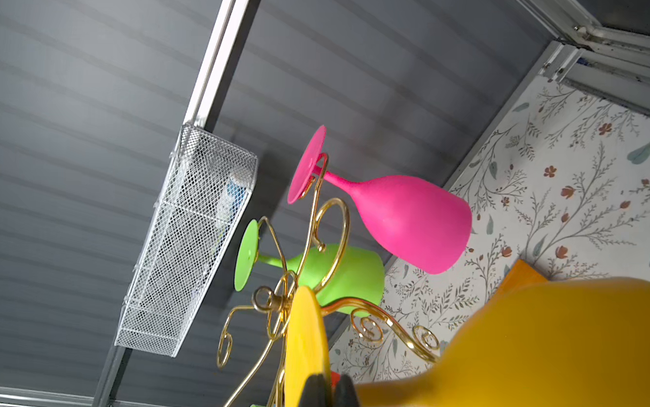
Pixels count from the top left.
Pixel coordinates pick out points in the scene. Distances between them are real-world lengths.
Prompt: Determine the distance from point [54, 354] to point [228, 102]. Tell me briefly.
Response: Somewhere around 70.7 centimetres.

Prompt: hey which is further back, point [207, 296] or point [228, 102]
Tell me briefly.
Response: Point [207, 296], I'd say.

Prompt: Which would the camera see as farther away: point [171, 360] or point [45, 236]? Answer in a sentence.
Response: Point [171, 360] is further away.

